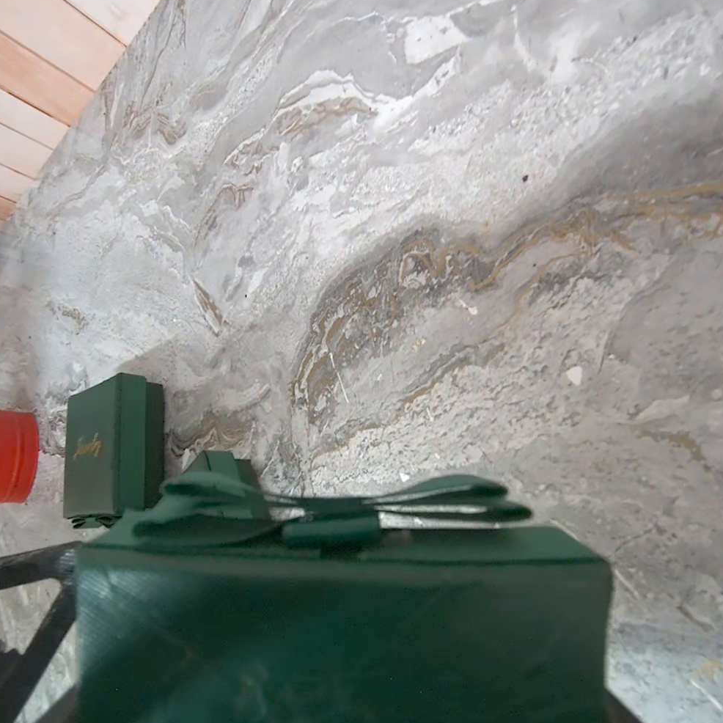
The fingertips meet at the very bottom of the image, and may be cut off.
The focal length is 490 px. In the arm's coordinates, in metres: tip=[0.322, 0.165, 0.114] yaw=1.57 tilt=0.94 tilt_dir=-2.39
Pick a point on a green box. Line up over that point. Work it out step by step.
Green box: pixel (116, 412)
Going straight down, the gripper lands at: (547, 609)
Gap right in the picture: about -0.251 m
Gap up in the picture: about 0.086 m
Picture right, in the arm's axes = (cos(yaw), sin(yaw)) = (cos(1.57), sin(1.57)) = (0.001, 1.000)
Picture up, in the arm's axes = (-sin(yaw), cos(yaw)) = (-1.000, 0.001)
Move = gap right * picture right + gap up * picture up = -0.251 * (0.001, 1.000) + 0.086 * (-1.000, 0.001) = (-0.086, -0.251) m
Goal = tip + move = (0.322, 0.165) + (-0.086, -0.251) = (0.236, -0.086) m
Length of the move = sqrt((-0.086)^2 + (-0.251)^2) = 0.265 m
Already lined up (within 0.02 m)? 0.265 >= 0.02, so no
